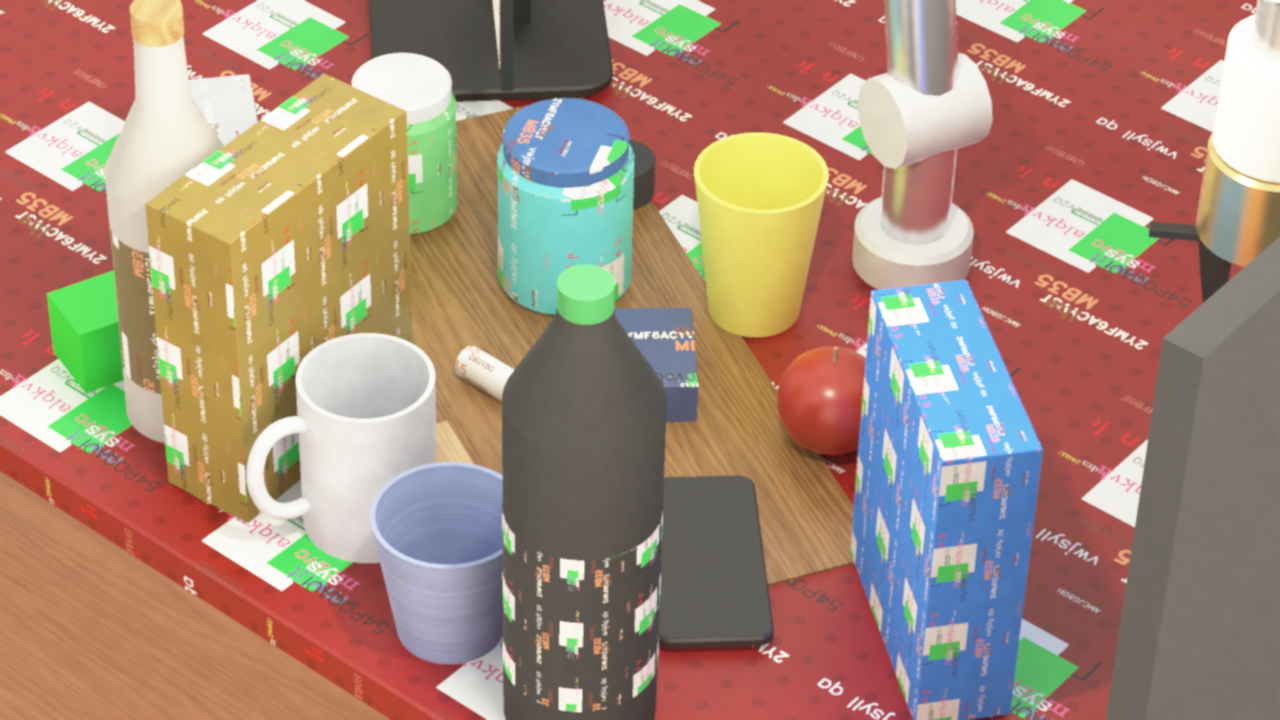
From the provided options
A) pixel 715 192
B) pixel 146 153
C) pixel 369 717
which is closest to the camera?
pixel 146 153

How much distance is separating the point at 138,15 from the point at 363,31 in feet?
1.74

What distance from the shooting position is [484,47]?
252.1cm

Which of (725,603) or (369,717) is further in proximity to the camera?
(369,717)

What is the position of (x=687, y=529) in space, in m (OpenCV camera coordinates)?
(0.029, 0.102, 2.138)

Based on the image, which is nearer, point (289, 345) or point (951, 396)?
point (951, 396)

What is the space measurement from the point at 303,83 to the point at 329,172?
449mm

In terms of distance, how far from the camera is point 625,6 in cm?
258.7

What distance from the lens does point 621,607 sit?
1933 millimetres

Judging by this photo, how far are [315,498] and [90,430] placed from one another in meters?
0.19

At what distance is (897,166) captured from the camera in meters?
2.26

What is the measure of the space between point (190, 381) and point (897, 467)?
1.405 ft

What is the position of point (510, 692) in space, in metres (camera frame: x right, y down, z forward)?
(-0.073, 0.188, 2.000)

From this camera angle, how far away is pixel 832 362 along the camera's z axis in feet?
7.14

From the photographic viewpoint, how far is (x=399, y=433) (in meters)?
2.07

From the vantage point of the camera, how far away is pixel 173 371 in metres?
2.11

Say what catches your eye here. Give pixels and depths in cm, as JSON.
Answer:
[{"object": "cup", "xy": [431, 536], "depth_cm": 208.2}, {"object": "box", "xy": [944, 500], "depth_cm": 191.4}]

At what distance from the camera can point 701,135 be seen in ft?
8.09
